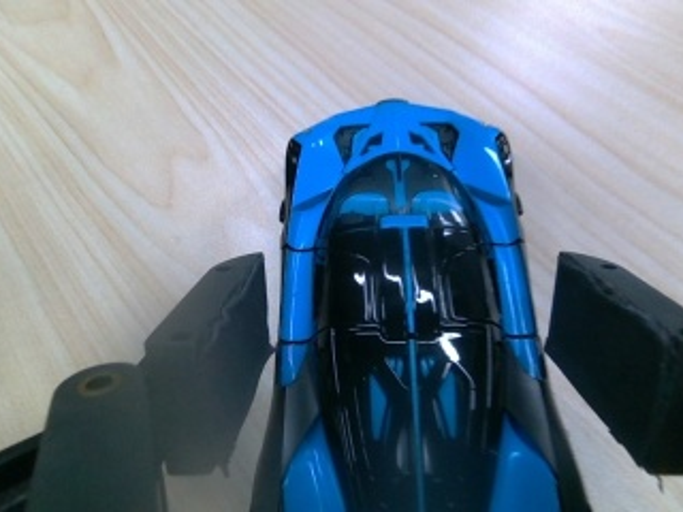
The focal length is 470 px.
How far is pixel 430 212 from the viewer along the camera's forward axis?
0.121 metres

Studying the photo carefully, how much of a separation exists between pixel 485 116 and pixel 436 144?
1.70 inches

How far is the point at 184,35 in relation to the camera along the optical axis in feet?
0.691

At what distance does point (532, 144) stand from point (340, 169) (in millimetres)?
75

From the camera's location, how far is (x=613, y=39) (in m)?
0.184

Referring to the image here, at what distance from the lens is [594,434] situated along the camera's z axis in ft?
0.378

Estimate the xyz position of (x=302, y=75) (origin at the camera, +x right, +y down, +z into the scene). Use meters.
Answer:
(-0.016, -0.074, 0.190)

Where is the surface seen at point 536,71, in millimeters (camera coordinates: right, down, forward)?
(78, -73, 179)

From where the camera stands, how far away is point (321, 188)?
0.432 ft

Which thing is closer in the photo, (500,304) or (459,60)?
(500,304)

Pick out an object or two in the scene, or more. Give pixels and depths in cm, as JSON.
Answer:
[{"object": "blue car", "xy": [408, 310], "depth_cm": 10.0}]

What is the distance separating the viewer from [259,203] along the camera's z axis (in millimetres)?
161

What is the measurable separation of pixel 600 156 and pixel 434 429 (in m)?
0.119

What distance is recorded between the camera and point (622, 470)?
0.363 ft

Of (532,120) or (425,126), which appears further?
(532,120)

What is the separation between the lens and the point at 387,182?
0.130 m

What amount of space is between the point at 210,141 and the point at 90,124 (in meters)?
0.052

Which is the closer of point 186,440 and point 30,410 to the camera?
point 186,440
